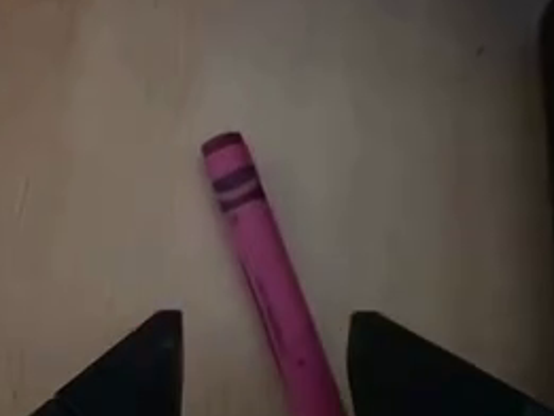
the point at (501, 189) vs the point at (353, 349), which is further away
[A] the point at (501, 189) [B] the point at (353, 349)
A
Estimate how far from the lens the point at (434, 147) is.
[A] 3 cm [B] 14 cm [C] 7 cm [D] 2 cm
B
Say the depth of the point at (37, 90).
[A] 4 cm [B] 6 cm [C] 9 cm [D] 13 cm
D
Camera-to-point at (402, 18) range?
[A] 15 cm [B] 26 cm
A
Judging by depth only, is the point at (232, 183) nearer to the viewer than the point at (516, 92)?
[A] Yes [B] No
A
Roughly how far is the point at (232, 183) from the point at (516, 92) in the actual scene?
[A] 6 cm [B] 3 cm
A
